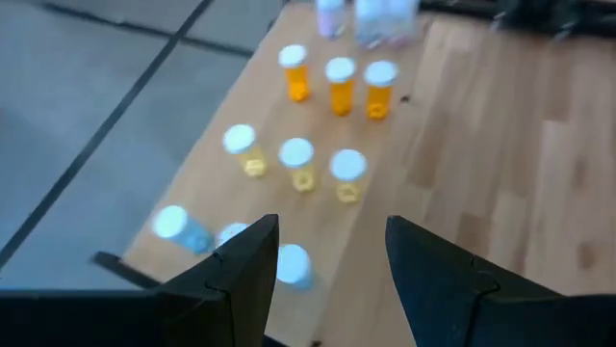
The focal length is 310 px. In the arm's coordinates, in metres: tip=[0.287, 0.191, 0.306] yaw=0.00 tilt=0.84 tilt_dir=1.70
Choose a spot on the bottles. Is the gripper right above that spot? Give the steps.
Bottles: pixel (341, 86)
Where the gripper would land: (354, 308)
Offset right in the image ≈ 0.003 m
Offset up in the image ≈ 0.182 m
Image right, in the arm's axes = (cos(yaw), sin(yaw)) = (cos(0.00), sin(0.00)) = (1.000, 0.000)
Image up, in the arm's axes = (-sin(yaw), cos(yaw)) = (0.000, 1.000)
Move = offset right · image right + offset up · image up = 0.003 · (1.000, 0.000) + 0.182 · (0.000, 1.000) = (0.003, 0.182) m
New position = tip + move = (0.287, 0.191) + (0.003, 0.182) = (0.290, 0.373) m
Distance to move = √(0.003² + 0.182²) = 0.182 m
Lined up (within 0.02 m)? 0.182 ≥ 0.02, so no
